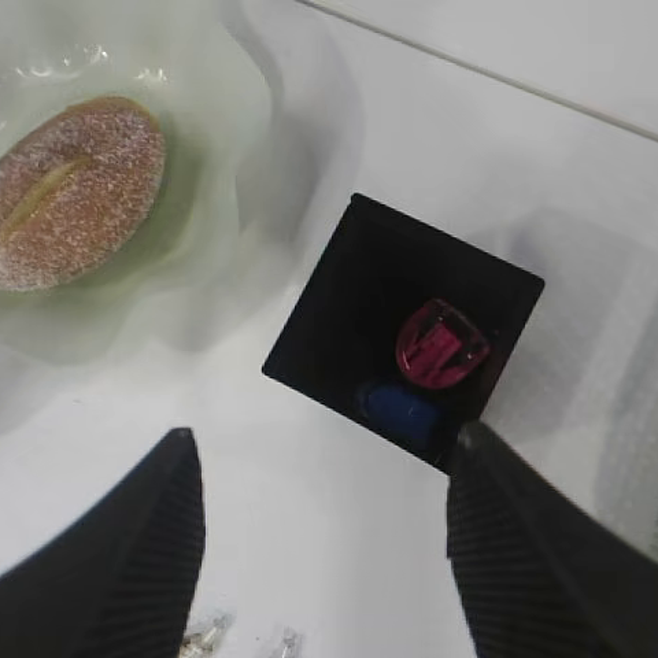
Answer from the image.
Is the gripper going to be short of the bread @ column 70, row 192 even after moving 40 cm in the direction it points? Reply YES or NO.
NO

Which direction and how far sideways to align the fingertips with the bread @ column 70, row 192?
Left 10.7 cm

